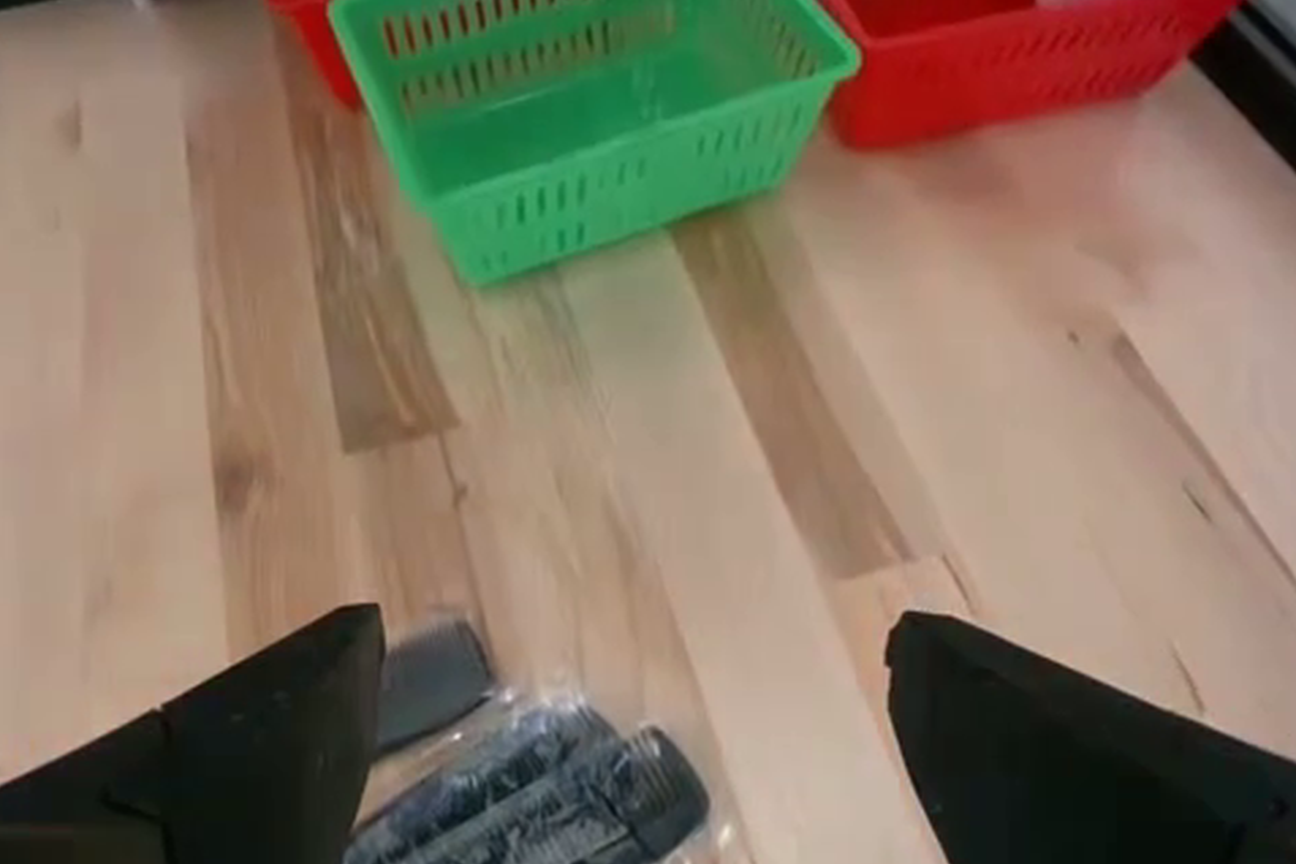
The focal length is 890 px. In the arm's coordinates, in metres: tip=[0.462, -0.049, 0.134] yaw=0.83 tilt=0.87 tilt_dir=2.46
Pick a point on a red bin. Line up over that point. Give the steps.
Red bin: pixel (976, 58)
Spot straight below the gripper: (631, 819)
Error right in the image ~ 0.127 m
Error up in the image ~ 0.239 m
Image right, in the arm's axes = (cos(yaw), sin(yaw)) = (cos(0.83), sin(0.83)) = (0.675, 0.738)
Image up, in the arm's axes = (-sin(yaw), cos(yaw)) = (-0.738, 0.675)
Move = error right * image right + error up * image up = 0.127 * (0.675, 0.738) + 0.239 * (-0.738, 0.675) = (-0.091, 0.255) m
New position = tip + move = (0.462, -0.049) + (-0.091, 0.255) = (0.371, 0.206) m
Distance to move = sqrt((-0.091)**2 + 0.255**2) = 0.271 m
Lined up to begin with (within 0.02 m)? 0.271 >= 0.02, so no
